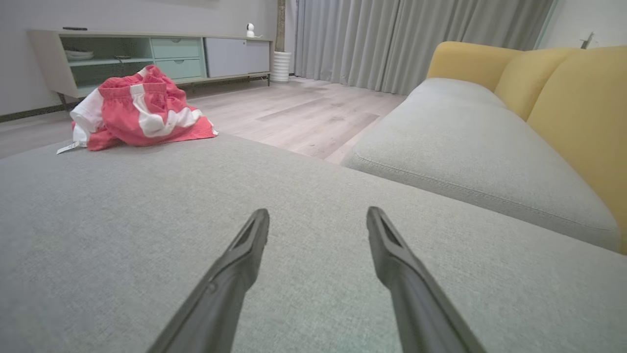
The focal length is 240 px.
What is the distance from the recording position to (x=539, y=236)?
0.29 m

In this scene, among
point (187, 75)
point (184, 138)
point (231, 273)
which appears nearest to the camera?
point (231, 273)

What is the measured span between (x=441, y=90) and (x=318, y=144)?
31.42 inches

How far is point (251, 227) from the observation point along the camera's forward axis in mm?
97

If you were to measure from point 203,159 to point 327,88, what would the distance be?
10.297 feet

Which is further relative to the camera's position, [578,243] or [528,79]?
[528,79]

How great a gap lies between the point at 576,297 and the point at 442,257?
120 mm

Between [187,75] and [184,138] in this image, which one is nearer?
[184,138]

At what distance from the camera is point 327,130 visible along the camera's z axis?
1.75 meters

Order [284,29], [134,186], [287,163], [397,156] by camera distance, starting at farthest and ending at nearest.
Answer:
[284,29] > [397,156] > [287,163] > [134,186]

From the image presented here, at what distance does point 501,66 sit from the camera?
2.03 metres

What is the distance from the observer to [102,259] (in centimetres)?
19.8

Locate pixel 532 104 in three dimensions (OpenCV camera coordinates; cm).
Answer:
(112.1, -46.9, 119.4)

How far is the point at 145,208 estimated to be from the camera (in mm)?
254

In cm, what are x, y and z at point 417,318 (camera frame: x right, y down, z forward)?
(2.7, 3.2, 6.3)

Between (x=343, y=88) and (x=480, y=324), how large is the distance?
3.58m

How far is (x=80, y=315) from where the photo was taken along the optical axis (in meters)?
0.16

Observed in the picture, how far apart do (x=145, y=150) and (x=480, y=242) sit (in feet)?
1.55

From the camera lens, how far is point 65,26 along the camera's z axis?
1.48 m

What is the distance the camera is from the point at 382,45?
10.489 feet

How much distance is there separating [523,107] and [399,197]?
1.44m

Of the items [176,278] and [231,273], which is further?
[176,278]

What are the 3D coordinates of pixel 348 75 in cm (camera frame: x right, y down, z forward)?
(51.1, -178.2, 355.7)
